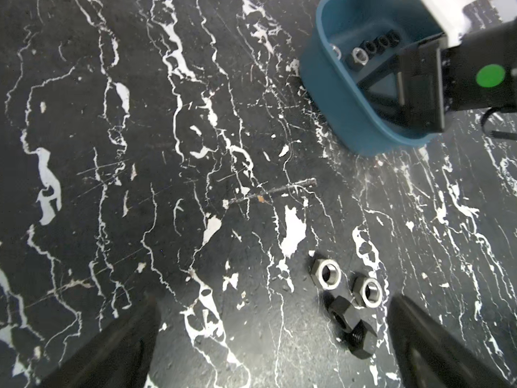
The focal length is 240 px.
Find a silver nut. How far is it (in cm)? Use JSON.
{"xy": [325, 272], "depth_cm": 22.2}
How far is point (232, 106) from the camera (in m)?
0.238
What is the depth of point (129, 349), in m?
0.078
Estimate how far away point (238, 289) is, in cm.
19.3
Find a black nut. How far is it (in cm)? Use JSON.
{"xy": [347, 316], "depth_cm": 19.5}
